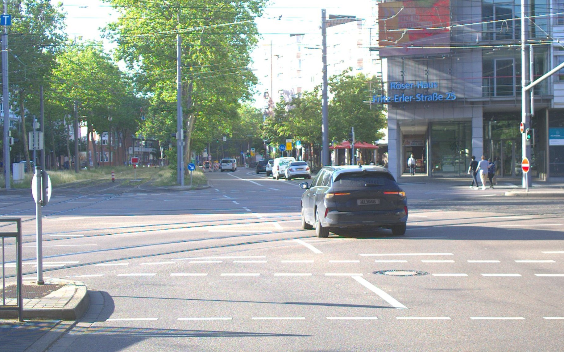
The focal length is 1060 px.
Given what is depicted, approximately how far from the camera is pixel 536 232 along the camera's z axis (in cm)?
2176

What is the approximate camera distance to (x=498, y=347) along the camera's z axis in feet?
28.8

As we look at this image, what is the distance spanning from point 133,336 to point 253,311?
1.89 metres

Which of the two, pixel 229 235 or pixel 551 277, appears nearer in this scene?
pixel 551 277

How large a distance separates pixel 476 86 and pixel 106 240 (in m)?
45.1

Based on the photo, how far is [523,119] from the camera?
6740cm

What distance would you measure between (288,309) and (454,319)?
5.73 feet

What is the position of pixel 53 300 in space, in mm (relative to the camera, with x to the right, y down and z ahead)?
(-2341, 1272, 10805)

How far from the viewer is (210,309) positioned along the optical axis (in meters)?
10.9

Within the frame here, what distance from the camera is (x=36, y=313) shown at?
10131 millimetres

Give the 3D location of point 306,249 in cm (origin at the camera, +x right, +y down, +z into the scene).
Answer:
(42, 126, 1831)

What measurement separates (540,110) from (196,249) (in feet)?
170

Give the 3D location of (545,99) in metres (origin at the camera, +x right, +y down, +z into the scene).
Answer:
(15.41, -4.48, 61.85)

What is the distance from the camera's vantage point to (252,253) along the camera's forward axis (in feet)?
58.1

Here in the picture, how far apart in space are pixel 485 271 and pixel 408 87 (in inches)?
1923

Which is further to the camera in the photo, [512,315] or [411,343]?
[512,315]

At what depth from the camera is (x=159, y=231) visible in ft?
78.1

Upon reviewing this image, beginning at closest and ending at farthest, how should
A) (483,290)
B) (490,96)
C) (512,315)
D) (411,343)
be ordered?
(411,343)
(512,315)
(483,290)
(490,96)

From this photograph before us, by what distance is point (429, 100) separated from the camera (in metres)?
62.8

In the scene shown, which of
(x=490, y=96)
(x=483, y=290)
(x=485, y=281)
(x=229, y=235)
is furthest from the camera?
(x=490, y=96)

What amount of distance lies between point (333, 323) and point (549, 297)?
10.3ft

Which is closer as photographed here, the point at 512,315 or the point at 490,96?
the point at 512,315

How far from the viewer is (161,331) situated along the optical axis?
9.53 m
